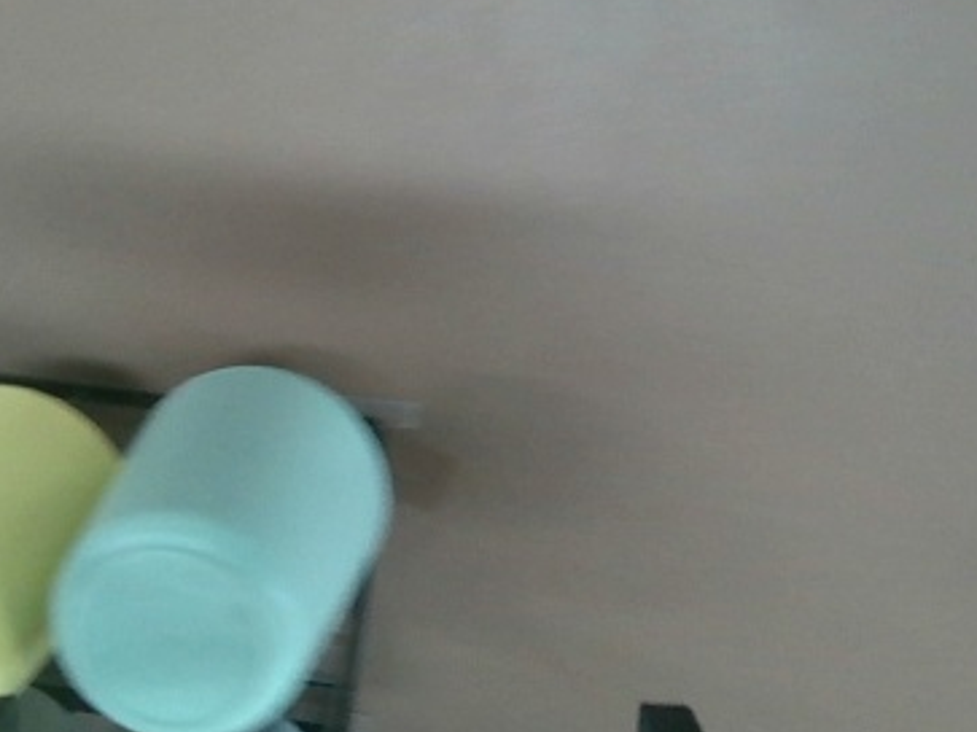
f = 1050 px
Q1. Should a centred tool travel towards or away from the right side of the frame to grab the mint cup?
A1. Away from

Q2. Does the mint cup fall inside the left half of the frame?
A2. Yes

